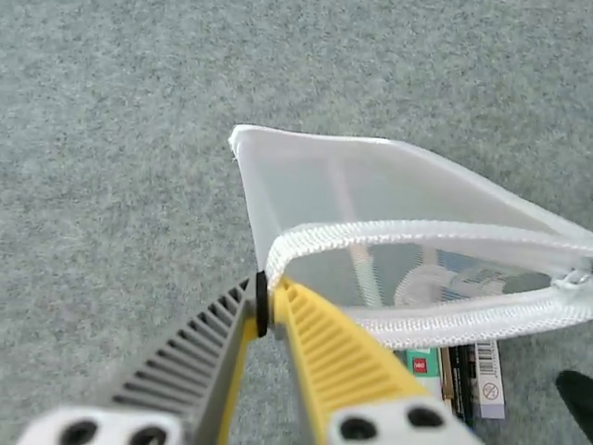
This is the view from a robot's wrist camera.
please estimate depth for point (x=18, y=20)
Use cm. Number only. 34.1
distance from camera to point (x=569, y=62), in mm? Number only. 365
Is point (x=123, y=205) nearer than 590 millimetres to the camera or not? Yep.
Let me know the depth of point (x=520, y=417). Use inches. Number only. 11.2
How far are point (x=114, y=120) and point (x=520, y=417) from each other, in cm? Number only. 35.8
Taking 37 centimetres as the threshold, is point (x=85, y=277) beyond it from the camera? Nope.
